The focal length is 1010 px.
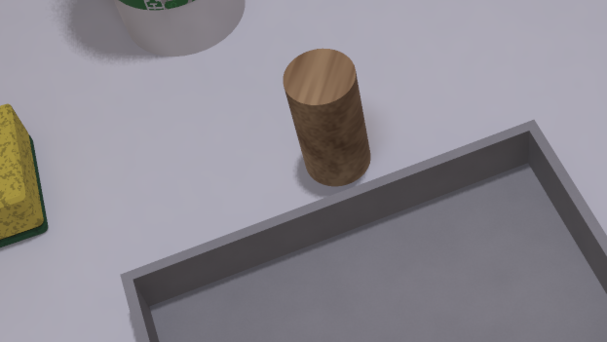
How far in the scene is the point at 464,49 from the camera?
1.903 feet

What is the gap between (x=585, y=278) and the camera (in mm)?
481

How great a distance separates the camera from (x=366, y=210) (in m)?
0.509

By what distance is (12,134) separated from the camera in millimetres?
550

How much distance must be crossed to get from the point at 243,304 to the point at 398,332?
0.262 feet

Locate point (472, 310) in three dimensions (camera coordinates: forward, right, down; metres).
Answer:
(0.481, 0.081, 0.067)

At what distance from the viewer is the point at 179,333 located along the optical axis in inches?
19.67

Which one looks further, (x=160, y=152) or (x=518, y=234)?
(x=160, y=152)

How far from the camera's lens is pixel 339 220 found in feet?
1.667

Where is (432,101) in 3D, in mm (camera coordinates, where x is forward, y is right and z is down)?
(562, 72, -39)

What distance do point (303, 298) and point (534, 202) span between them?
12.7cm

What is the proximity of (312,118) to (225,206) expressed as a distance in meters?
0.082

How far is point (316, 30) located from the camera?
60.7 cm

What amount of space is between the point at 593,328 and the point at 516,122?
0.129 meters

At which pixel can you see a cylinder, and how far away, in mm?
(327, 116), 490 mm

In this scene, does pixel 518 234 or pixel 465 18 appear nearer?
pixel 518 234

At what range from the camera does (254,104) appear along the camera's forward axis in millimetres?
581
